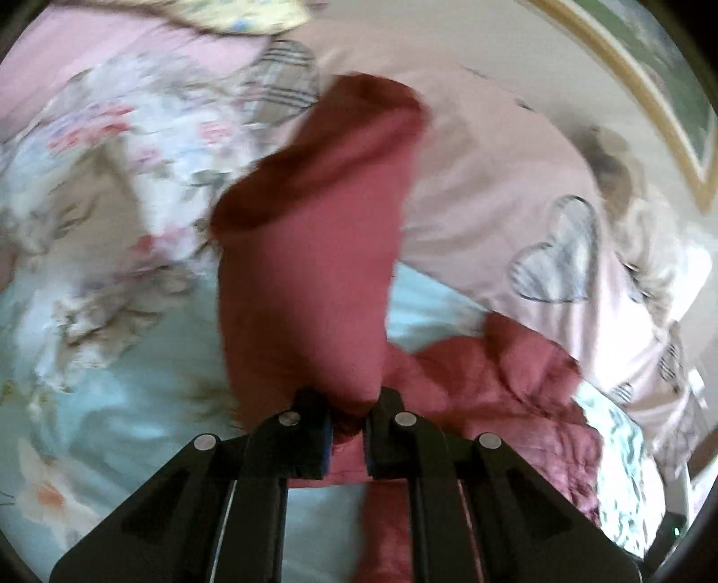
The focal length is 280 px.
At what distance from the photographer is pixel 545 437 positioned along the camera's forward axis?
9.85 inches

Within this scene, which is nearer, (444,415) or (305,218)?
(305,218)

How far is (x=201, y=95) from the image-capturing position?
24.5cm

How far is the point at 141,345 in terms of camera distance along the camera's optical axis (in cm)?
22.6

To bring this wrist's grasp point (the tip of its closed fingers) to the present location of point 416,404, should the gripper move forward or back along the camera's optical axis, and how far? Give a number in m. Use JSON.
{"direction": "forward", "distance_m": 0.131}

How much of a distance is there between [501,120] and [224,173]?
0.400m

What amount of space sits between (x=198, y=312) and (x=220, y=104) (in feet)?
0.898

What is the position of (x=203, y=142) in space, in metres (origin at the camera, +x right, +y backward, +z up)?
(-0.171, -0.264, 0.182)

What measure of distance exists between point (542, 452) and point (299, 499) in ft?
0.951

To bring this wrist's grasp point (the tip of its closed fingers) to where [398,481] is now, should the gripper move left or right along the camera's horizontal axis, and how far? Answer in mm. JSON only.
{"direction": "right", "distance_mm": 52}

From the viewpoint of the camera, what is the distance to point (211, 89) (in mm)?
256

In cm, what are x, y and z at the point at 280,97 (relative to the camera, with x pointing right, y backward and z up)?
(-10.6, -35.5, 31.5)

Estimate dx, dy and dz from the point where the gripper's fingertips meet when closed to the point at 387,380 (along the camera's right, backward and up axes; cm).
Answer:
(4.2, -14.0, -5.3)

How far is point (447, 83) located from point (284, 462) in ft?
1.525

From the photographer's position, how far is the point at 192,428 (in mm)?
204

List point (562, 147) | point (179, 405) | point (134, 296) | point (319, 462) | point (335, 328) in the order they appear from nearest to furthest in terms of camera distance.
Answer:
point (319, 462)
point (335, 328)
point (179, 405)
point (134, 296)
point (562, 147)

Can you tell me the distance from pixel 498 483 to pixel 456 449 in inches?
0.79

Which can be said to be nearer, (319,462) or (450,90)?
(319,462)

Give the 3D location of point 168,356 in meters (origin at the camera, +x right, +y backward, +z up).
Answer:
(-0.181, -0.236, -0.064)

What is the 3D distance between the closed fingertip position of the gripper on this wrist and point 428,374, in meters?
0.218

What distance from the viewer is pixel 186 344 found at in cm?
25.5

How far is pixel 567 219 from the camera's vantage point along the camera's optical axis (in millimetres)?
329

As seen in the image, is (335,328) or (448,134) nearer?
(335,328)

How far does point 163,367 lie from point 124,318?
7.2cm

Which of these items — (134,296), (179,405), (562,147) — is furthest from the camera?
(562,147)

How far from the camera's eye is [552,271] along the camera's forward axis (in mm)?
376

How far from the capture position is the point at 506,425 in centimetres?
25.4
